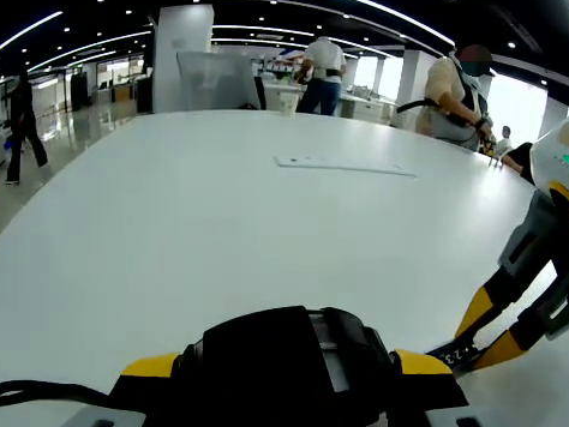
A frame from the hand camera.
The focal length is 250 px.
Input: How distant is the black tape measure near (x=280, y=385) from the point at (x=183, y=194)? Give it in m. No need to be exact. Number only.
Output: 0.32
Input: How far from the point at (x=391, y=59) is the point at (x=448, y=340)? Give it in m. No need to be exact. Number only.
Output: 6.86
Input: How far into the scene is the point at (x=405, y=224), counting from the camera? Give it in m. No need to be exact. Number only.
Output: 0.31
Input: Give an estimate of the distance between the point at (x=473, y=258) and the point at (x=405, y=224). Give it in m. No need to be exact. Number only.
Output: 0.11
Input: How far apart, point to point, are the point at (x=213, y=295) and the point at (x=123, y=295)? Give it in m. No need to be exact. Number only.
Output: 0.09
